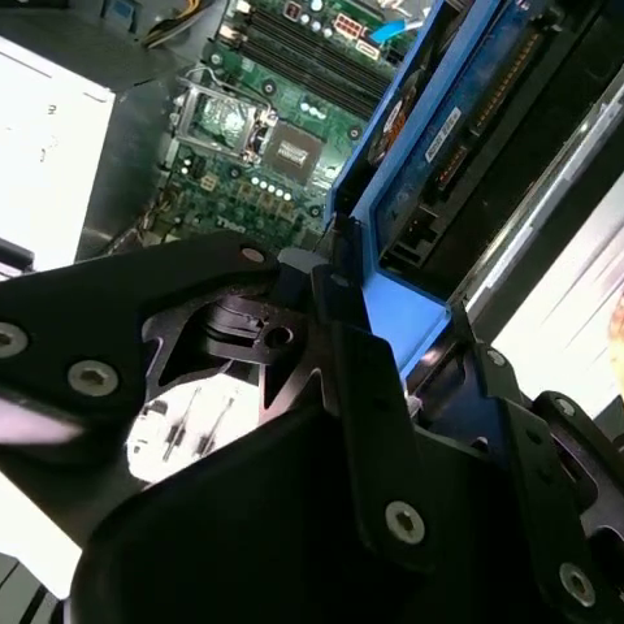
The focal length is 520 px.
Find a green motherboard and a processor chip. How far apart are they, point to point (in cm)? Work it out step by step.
Green motherboard: pixel (291, 78), depth ≈ 38.7 cm
Processor chip: pixel (294, 150), depth ≈ 41.8 cm
Difference in the image plane ≈ 4.5 cm
Depth difference = 41.8 − 38.7 = 3.1 cm
Straight-line distance = √(difference in the image plane² + depth difference²) = √(4.5² + 3.1²) = 5.5 cm
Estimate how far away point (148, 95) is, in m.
0.323
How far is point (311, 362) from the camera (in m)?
0.096
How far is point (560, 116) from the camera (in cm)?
11.8
